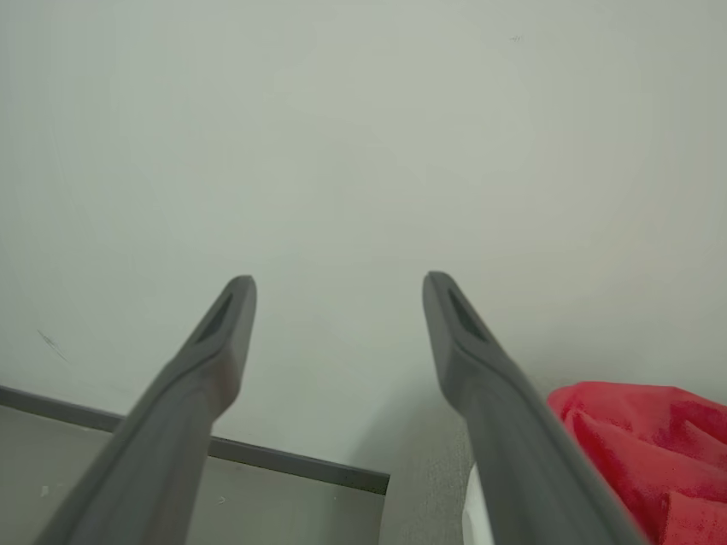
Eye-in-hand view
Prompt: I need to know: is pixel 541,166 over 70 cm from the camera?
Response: No.

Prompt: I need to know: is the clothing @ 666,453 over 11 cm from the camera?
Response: Yes.

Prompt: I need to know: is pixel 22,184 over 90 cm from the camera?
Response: No.

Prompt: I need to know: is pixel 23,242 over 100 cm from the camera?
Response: No.

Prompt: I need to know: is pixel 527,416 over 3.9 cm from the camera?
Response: Yes.

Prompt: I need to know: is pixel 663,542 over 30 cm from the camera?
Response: No.

